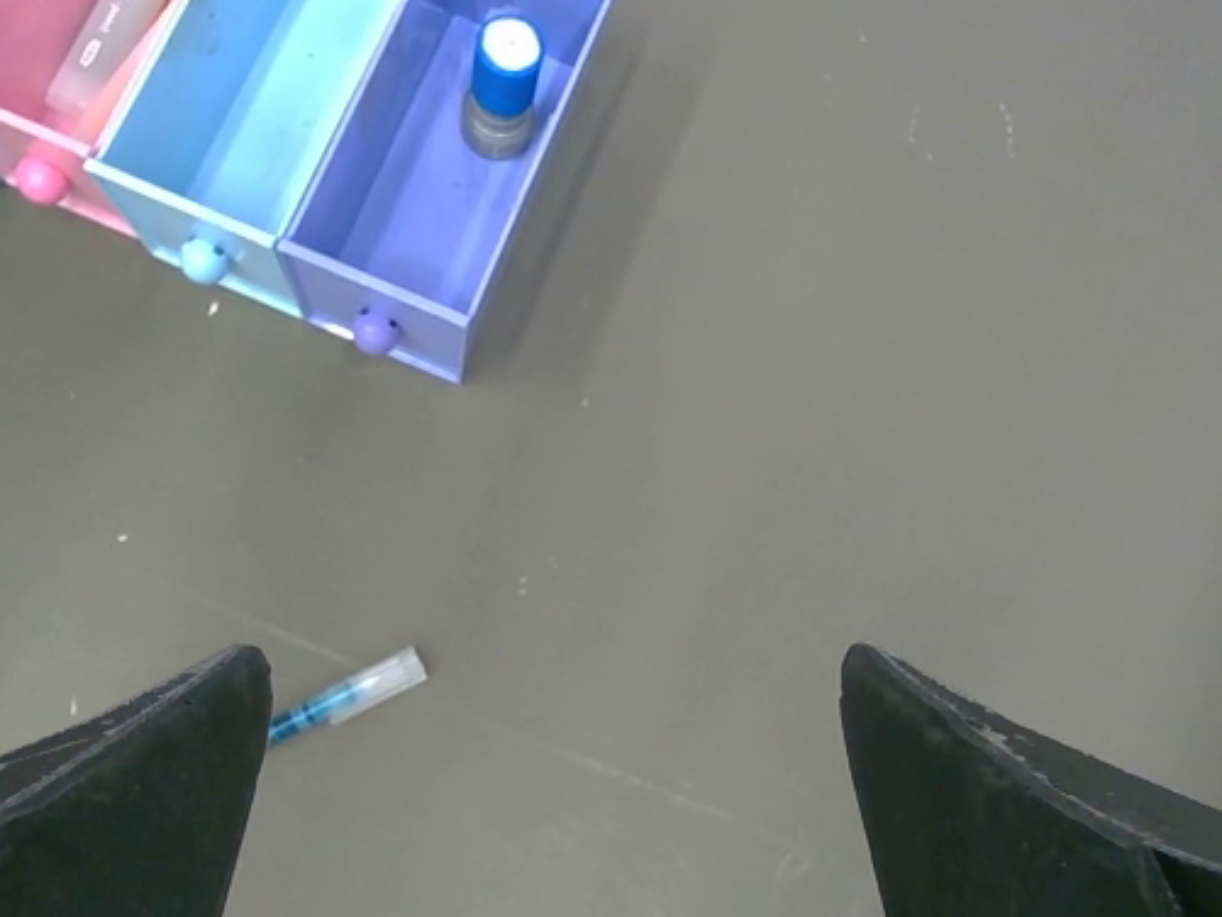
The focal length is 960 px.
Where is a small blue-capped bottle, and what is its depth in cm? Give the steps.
Location: (510, 47)
Edges: (495, 158), (511, 12)
Span in pixels = sqrt((511 - 495)^2 + (158 - 12)^2) = 147 px
True span ≈ 6.3 cm
Depth = focal length * true span / span in pixels = 960 * 6.3 / 147 = 41.1 cm
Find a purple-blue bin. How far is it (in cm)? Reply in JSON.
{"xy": [408, 218], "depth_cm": 42.8}
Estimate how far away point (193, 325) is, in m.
0.416
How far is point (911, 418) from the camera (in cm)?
44.2
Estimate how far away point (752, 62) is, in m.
0.462
